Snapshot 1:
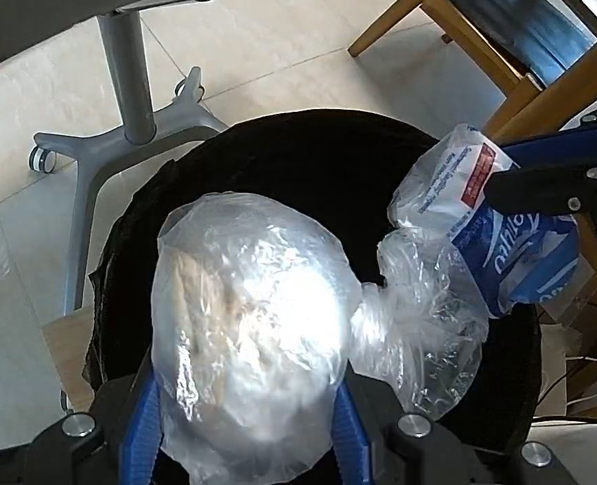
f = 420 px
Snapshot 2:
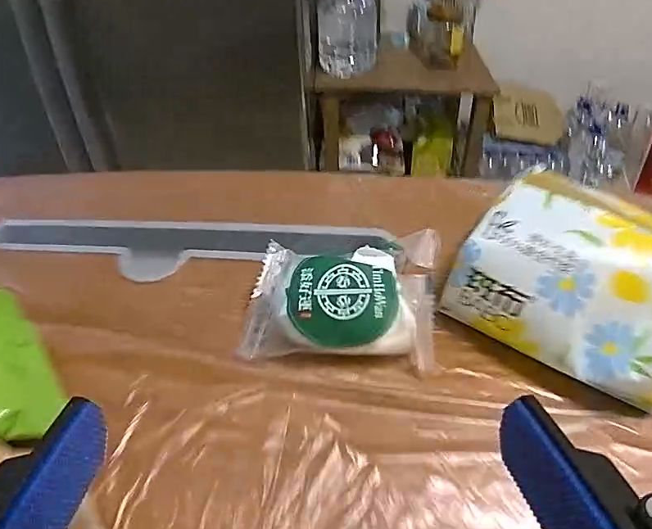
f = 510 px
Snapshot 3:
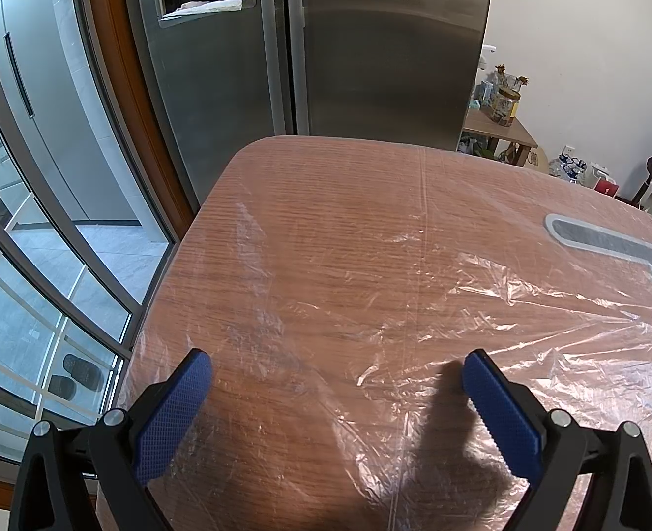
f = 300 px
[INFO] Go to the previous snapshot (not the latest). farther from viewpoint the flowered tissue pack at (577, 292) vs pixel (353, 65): pixel (353, 65)
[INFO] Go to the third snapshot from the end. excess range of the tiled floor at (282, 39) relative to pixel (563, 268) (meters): 0.993
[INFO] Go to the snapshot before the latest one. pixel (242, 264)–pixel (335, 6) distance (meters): 1.091
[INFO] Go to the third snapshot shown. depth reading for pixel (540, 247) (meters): 0.147
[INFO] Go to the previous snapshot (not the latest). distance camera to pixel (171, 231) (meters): 0.289
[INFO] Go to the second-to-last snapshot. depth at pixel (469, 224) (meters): 0.287
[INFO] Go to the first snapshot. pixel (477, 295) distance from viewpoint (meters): 0.147
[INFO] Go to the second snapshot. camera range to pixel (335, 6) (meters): 1.147
